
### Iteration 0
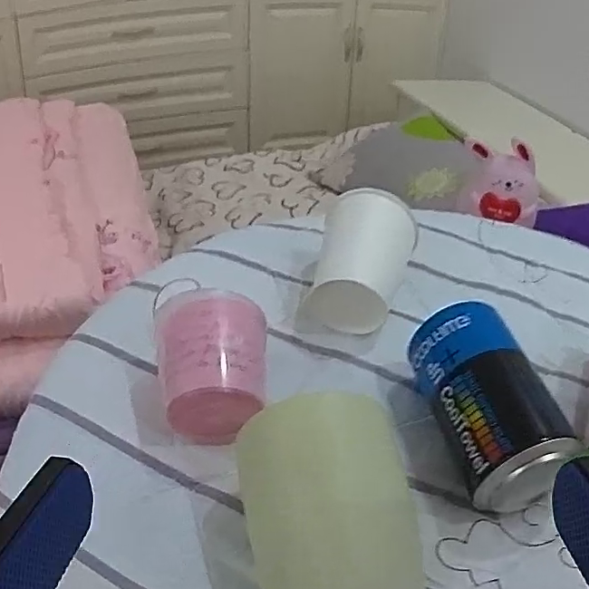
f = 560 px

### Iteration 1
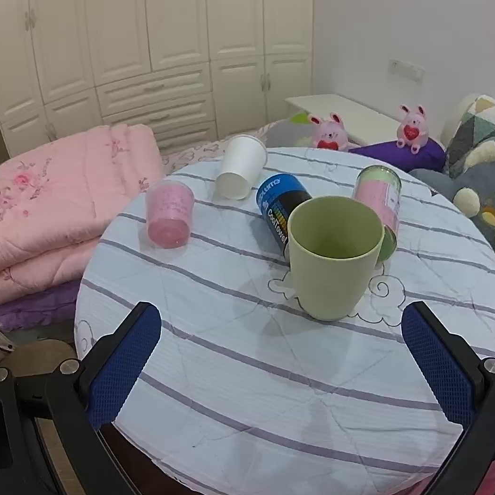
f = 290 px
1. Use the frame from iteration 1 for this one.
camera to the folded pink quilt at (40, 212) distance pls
664 mm.
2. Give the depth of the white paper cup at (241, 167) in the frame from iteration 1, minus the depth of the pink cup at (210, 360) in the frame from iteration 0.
125 mm.
